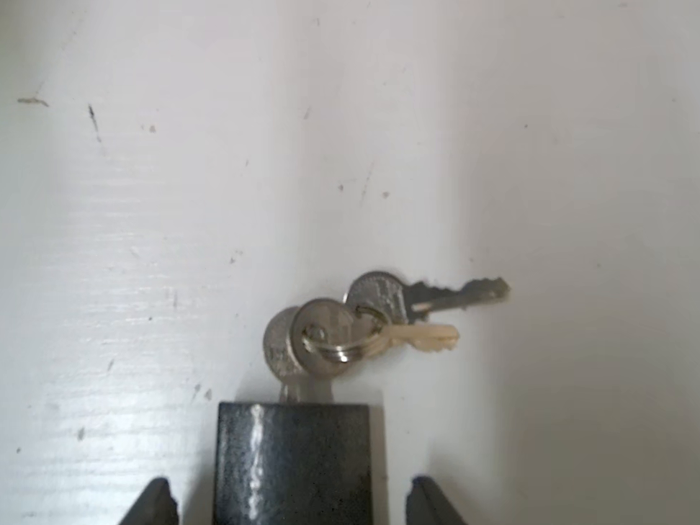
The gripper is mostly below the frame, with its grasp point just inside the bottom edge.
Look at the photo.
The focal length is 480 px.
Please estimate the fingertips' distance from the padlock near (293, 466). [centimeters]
Approx. 0.7 cm.

